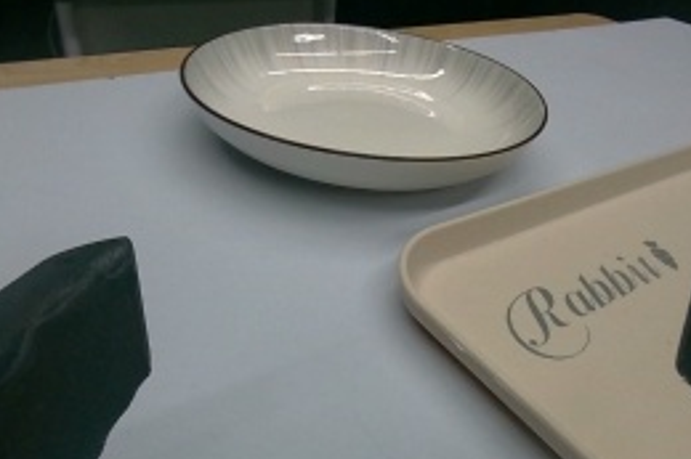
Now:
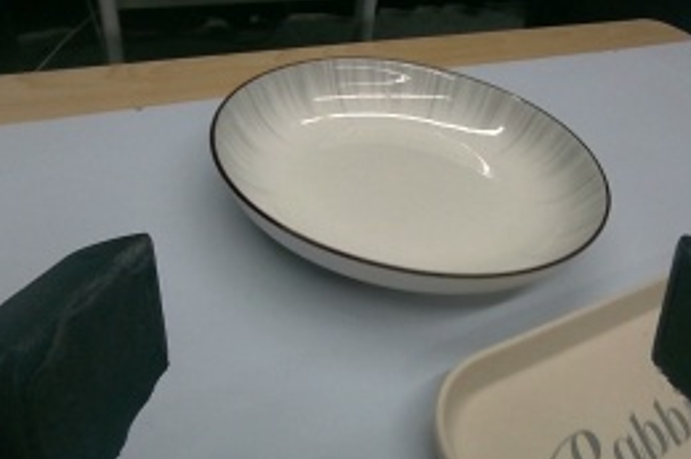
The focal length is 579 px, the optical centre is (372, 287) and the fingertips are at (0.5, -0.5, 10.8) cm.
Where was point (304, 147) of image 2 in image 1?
[268, 98]
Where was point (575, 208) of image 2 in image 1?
[520, 125]
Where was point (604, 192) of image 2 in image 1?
[543, 106]
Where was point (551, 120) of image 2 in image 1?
[493, 63]
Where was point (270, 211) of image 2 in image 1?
[240, 122]
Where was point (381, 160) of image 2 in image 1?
[341, 108]
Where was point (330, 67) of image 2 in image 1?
[287, 31]
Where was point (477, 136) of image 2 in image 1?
[428, 82]
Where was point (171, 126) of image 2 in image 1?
[145, 91]
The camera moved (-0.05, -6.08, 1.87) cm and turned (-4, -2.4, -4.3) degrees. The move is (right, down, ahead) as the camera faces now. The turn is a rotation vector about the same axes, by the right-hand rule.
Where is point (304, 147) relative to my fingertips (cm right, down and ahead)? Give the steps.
Same point in image 1: (268, 98)
Lens distortion: small
With the camera's turn undone = (268, 98) rotated by (4, 2.4, 4.3) degrees = (307, 47)
Shift in y = 47 - 147 = -100 px
Pixels from centre = 47 - 287 = -240 px
Depth = (focal length * move down - pixels from centre * move ahead) / shift = (579 * (-6.08) - (-240) * 1.87) / (-100) = (-3520.32 - (-448.8)) / (-100) = -3071.52 / (-100) = 30.7 cm
Right of the camera = (x - centre x) * depth / focal length = (304 - 372) * 30.7 / 579 = -3.6 cm
Down from the camera = (y - centre y) * depth / focal length = (147 - 287) * 30.7 / 579 = -7.4 cm
Offset = (right, down, depth) - fingertips = (-3.6, -7.4, 30.7) - (0.5, -0.5, 10.8) = (-4.1, -6.9, 19.9) cm
Between the fingers? no
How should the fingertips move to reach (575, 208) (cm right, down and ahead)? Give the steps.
Same point in image 1: (520, 125)
Lens distortion: small
With the camera's turn undone = (520, 125) rotated by (4, 2.4, 4.3) degrees = (563, 91)
Shift in y = 91 - 208 = -117 px
Pixels from centre = 91 - 287 = -196 px
Depth = (focal length * move down - pixels from centre * move ahead) / shift = (579 * (-6.08) - (-196) * 1.87) / (-117) = (-3520.32 - (-366.52)) / (-117) = -3153.8 / (-117) = 27.0 cm
Right of the camera = (x - centre x) * depth / focal length = (575 - 372) * 27.0 / 579 = 9.5 cm
Down from the camera = (y - centre y) * depth / focal length = (208 - 287) * 27.0 / 579 = -3.7 cm
Offset = (right, down, depth) - fingertips = (9.5, -3.7, 27.0) - (0.5, -0.5, 10.8) = (9.0, -3.2, 16.2) cm
Between the fingers? no
